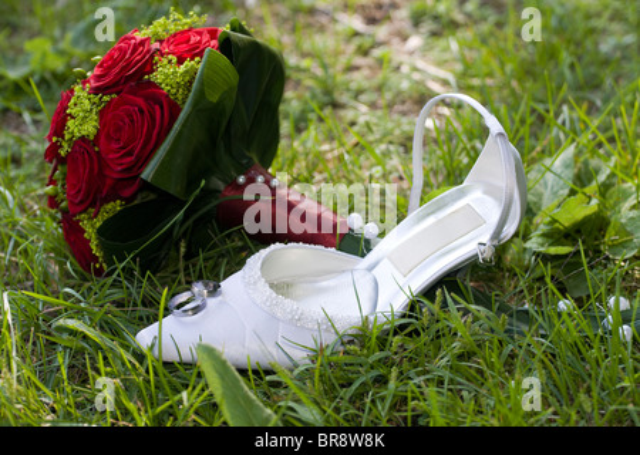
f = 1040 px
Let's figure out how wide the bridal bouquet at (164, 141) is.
It's about 17.8 centimeters across.

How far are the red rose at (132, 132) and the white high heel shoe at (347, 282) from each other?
Close to 15.9 centimeters.

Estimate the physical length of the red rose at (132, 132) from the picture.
Looks like 7.0 centimeters.

